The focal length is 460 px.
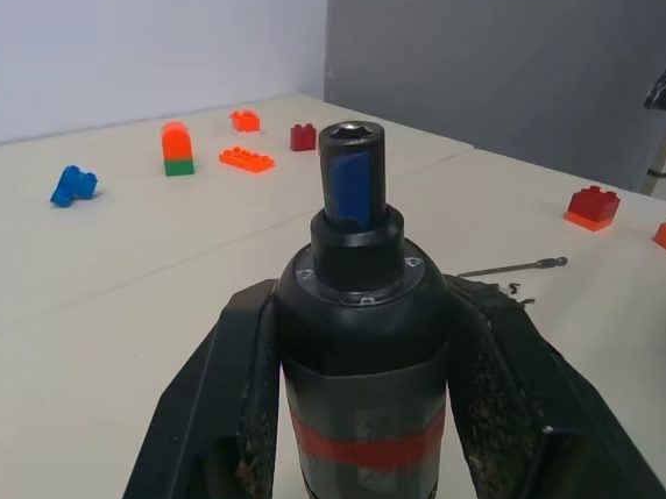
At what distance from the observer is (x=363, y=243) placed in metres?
0.07

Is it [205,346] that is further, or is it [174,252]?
[174,252]

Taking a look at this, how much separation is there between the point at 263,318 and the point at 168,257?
308mm

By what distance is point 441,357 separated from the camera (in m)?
0.08

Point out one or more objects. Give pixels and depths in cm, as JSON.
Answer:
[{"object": "screwdriver", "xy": [358, 354], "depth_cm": 7.5}]

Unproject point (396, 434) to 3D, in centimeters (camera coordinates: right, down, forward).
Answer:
(1.1, 3.3, 8.3)

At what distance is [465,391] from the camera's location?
78mm

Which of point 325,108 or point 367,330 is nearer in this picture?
point 367,330

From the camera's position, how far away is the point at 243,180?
511mm

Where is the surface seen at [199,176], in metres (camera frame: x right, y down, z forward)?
(-0.149, -0.082, 0.517)

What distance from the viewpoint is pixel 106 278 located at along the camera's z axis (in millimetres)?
332

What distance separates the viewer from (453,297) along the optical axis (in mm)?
83

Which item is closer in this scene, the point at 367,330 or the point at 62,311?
the point at 367,330

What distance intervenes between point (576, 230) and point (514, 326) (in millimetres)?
434

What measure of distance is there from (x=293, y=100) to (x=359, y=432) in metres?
0.84

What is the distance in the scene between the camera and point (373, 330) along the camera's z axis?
0.244 ft

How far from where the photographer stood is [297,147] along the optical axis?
608 mm

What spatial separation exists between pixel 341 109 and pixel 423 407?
787 millimetres
